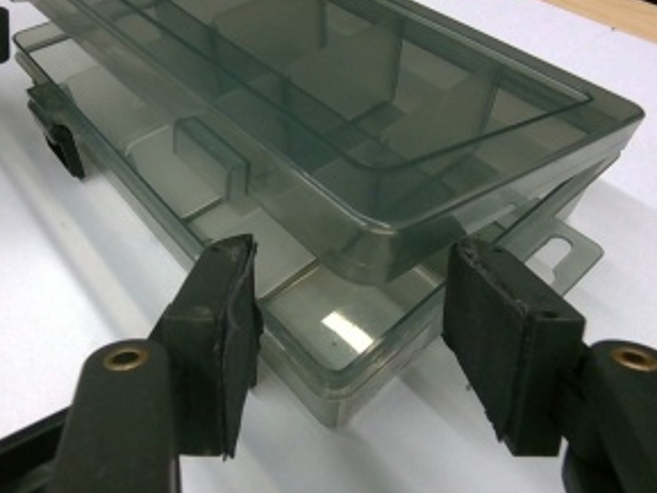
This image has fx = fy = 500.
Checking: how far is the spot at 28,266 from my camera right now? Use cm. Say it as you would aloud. Seventeen centimetres.
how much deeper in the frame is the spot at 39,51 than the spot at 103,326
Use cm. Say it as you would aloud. Four centimetres.
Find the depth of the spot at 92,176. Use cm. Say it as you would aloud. Twenty centimetres.
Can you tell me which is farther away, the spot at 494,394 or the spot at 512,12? The spot at 512,12.
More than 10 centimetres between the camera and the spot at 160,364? No.
